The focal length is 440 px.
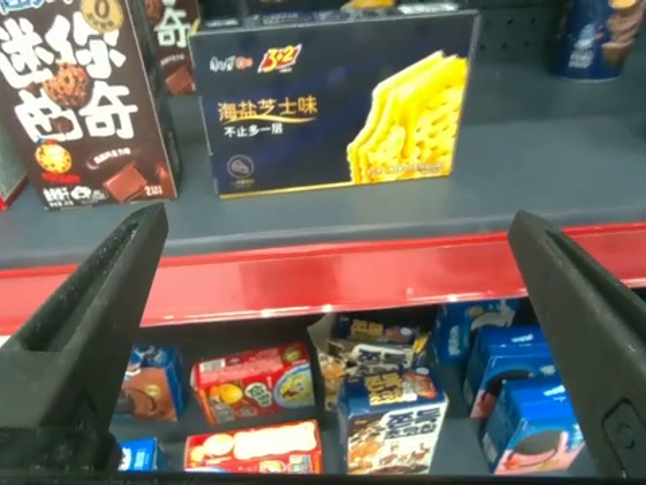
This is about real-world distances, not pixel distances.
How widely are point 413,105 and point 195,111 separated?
9.10 inches

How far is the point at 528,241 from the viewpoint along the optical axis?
0.386 ft

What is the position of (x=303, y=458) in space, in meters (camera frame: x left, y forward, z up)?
(0.022, 0.512, -0.254)

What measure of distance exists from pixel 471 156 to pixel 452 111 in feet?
0.213

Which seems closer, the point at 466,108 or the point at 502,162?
the point at 502,162

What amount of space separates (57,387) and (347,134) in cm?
24.4

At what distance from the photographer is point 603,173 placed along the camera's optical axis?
323mm

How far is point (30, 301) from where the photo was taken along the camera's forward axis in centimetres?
26.2

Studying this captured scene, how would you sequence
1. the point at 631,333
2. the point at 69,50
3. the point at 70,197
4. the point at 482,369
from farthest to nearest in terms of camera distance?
the point at 482,369
the point at 70,197
the point at 69,50
the point at 631,333

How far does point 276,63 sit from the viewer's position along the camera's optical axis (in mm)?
252

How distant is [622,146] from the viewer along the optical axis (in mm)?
354

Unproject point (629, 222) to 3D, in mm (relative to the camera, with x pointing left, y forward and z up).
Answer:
(-194, 286, 12)

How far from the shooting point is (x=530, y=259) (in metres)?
0.116

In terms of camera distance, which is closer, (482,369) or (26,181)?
(26,181)

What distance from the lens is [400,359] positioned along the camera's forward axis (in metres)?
0.547

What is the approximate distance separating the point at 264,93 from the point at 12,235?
192 mm

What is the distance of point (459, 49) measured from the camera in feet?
0.869

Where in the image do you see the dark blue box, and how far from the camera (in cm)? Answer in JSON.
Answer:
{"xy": [337, 101], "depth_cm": 27.2}
